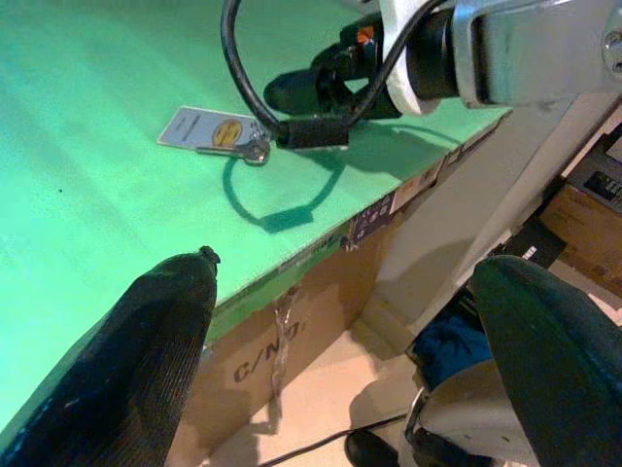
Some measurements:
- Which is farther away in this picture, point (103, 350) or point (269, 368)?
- Point (269, 368) lies farther out.
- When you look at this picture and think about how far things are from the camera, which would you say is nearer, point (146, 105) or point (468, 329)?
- Point (146, 105) is in front.
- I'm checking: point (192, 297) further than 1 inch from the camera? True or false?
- True.
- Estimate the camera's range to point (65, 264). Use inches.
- 9.0 inches or so.
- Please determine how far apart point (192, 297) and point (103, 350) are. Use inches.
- 0.9 inches
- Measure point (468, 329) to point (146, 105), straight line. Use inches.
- Roughly 30.9 inches.
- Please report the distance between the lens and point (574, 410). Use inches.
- About 2.6 inches from the camera.
